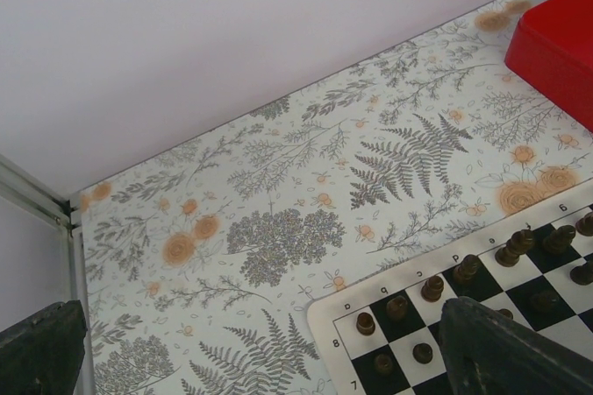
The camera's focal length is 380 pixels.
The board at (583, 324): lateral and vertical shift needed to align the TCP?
Right 26.5 centimeters and down 16.2 centimeters
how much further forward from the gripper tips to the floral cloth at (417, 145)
33.8 centimeters
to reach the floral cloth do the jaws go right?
Yes
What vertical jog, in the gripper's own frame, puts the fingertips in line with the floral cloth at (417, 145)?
Down 7.1 centimeters
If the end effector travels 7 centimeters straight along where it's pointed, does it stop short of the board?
Yes
